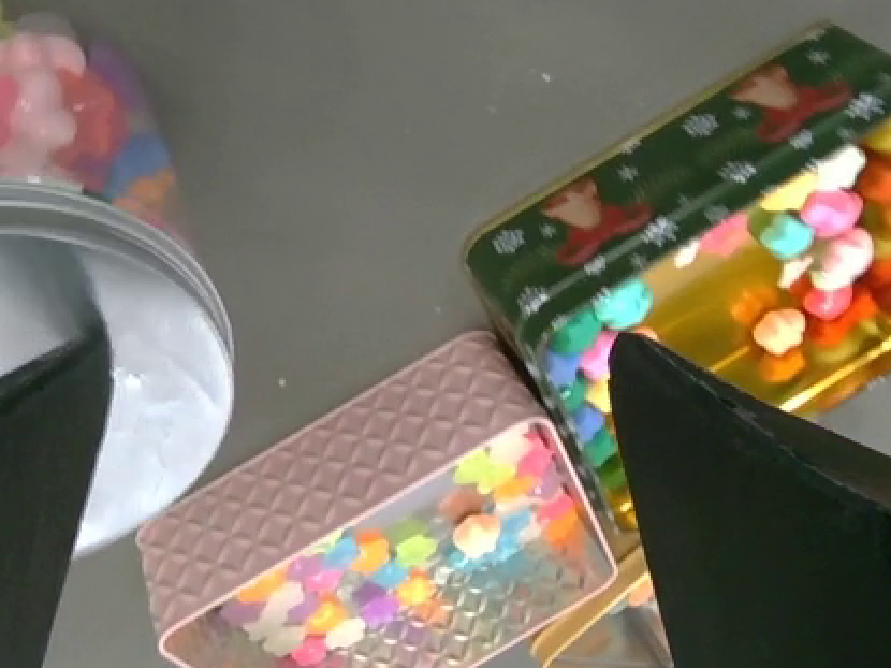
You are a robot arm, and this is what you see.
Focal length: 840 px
What advance is still needed to bring the fingertips level with the pink embossed tin at 413,533?
7.0 cm
Compared with the jaws, is the pink embossed tin at 413,533 on the left or the right?
right
